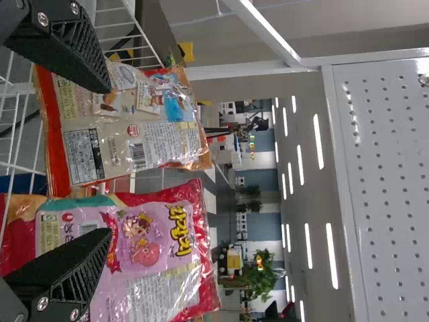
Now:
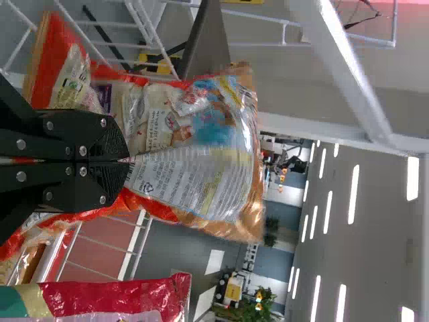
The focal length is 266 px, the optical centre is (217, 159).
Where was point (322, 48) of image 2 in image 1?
[241, 13]
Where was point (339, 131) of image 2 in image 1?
[269, 65]
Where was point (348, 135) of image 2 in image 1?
[271, 66]
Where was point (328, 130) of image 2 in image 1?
[262, 65]
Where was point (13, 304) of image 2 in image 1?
[106, 200]
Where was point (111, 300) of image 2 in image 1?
[156, 198]
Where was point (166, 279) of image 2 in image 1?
[185, 183]
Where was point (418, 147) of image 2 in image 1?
[316, 62]
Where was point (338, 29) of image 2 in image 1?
[245, 0]
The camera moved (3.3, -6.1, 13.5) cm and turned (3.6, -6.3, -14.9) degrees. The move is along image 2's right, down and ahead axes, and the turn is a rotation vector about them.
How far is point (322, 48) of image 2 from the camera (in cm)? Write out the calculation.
Same point in image 1: (241, 13)
Lens distortion: small
Without the rotation = (241, 13) rotated by (-3.6, 6.3, 14.9) degrees = (304, 45)
Shift in x = 304 − 322 = -18 px
Pixels from centre = 304 − 217 = 87 px
Depth = (focal length × move right − pixels from centre × move ahead) / shift = (266 × 3.3 − 87 × 13.5) / (-18) = (877.8 − 1174.5) / (-18) = -296.7 / (-18) = 16.5 cm
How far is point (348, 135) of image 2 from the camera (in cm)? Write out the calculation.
Same point in image 1: (271, 66)
Lens distortion: small
Without the rotation = (271, 66) rotated by (-3.6, 6.3, 14.9) degrees = (321, 102)
Shift in y = 102 − 135 = -33 px
Pixels from centre = 102 − 159 = -57 px
Depth = (focal length × move down − pixels from centre × move ahead) / shift = (266 × (-6.1) − (-57) × 13.5) / (-33) = (-1622.6 − (-769.5)) / (-33) = -853.1 / (-33) = 25.9 cm
